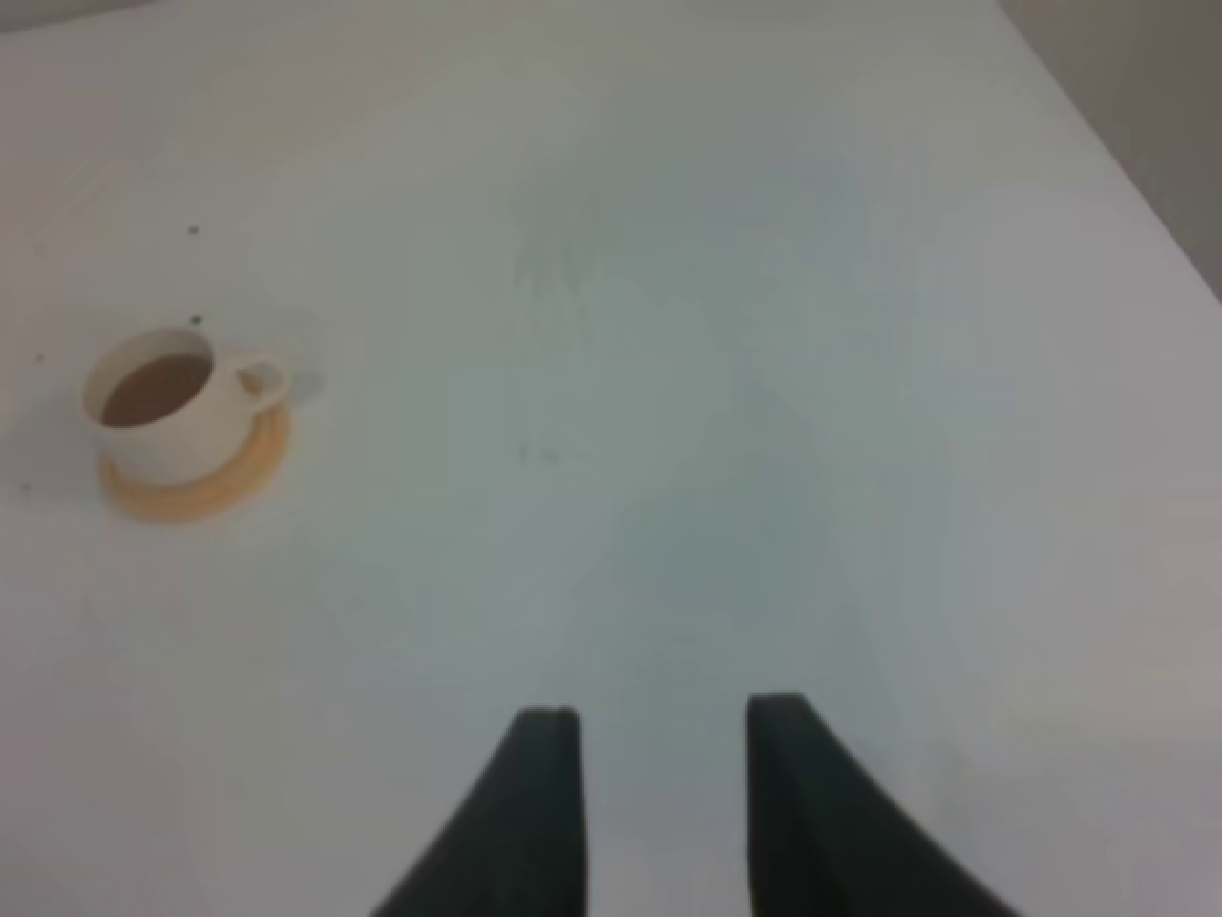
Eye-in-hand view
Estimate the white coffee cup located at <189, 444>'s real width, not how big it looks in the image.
6.1 cm

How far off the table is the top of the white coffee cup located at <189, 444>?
4.2 cm

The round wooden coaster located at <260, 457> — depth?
48.0 cm

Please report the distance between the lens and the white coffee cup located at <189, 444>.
45.3 cm

